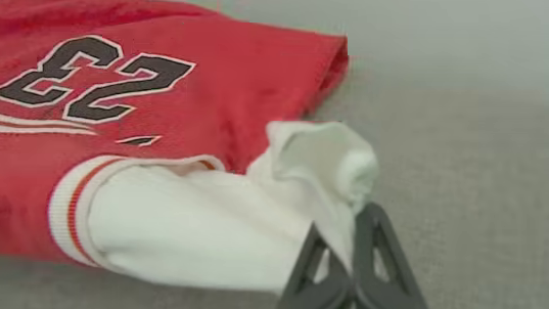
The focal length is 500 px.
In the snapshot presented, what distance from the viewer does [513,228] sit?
259 millimetres

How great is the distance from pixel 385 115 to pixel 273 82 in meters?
0.079

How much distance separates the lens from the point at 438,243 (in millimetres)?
253

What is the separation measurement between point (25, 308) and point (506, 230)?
0.241 metres

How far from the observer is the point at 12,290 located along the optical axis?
0.798 feet

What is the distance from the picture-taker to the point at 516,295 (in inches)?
9.04

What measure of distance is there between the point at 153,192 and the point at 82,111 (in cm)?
19.3

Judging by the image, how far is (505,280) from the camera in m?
0.236

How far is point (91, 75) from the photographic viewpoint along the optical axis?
1.174 feet

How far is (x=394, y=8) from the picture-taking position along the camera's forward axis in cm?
47.2

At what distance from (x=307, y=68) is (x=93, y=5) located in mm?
170

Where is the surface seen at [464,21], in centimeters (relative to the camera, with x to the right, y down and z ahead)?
(17.8, -12.6, 45.9)

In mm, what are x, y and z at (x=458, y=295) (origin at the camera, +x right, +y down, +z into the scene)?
(89, 68, 231)

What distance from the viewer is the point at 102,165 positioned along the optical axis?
0.174 meters

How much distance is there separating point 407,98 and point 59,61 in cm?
24.2

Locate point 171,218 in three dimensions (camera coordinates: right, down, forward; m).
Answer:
(-0.030, 0.019, 0.153)

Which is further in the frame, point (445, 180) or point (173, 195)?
point (445, 180)

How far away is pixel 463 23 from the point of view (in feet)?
1.506

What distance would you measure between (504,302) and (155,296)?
0.545 ft
